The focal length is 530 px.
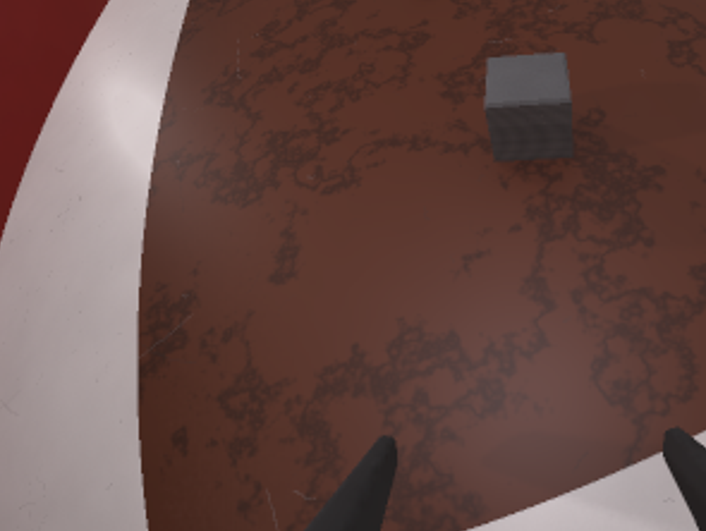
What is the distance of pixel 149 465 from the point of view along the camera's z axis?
0.165 metres

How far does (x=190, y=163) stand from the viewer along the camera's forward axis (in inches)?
9.66

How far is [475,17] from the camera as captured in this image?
0.236 m

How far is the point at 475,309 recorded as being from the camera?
0.497 feet

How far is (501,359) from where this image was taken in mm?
140

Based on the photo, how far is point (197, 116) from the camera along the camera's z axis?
0.268 meters

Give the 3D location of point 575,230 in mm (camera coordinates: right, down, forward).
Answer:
(69, -11, 153)

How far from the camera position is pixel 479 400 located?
0.136 metres

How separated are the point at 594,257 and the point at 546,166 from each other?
41 millimetres

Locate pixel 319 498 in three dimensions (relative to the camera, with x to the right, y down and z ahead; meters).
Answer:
(-0.012, 0.065, 0.138)

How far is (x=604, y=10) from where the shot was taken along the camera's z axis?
21.1cm

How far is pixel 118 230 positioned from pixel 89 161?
8.4cm

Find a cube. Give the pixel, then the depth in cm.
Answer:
(530, 106), 15.3 cm
